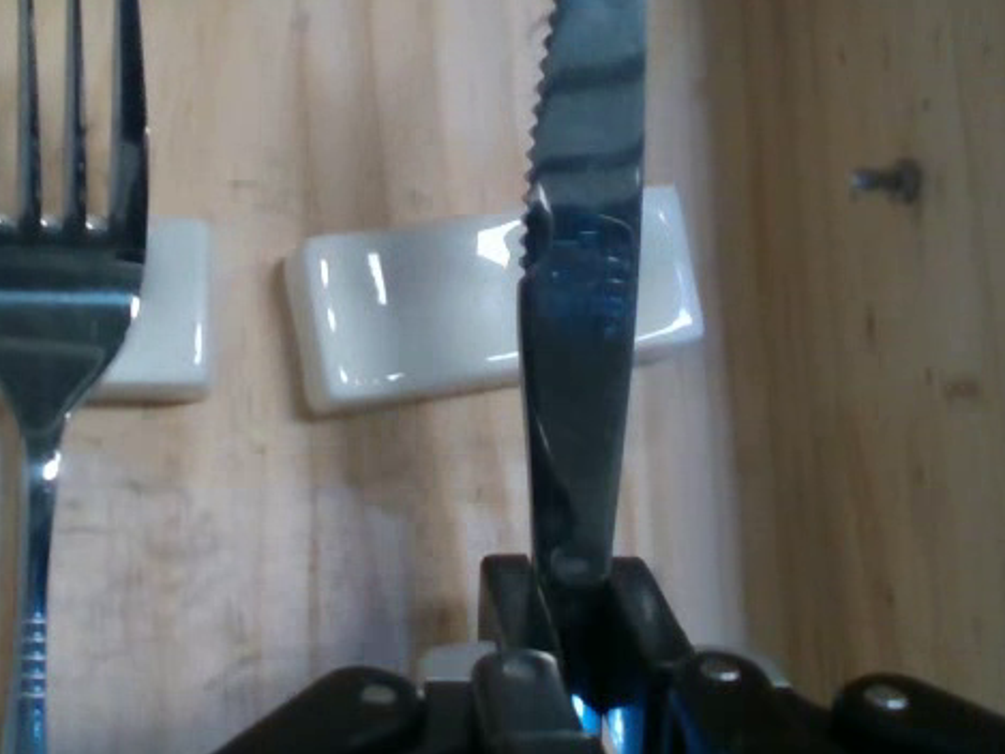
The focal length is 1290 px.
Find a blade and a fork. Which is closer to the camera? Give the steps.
Blade: pixel (579, 281), depth ≈ 17.0 cm
Fork: pixel (46, 285), depth ≈ 22.8 cm
Compare the depths: 17.0 < 22.8
Closer: blade
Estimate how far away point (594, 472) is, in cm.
17.3
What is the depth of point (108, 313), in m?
0.229
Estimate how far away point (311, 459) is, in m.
0.252
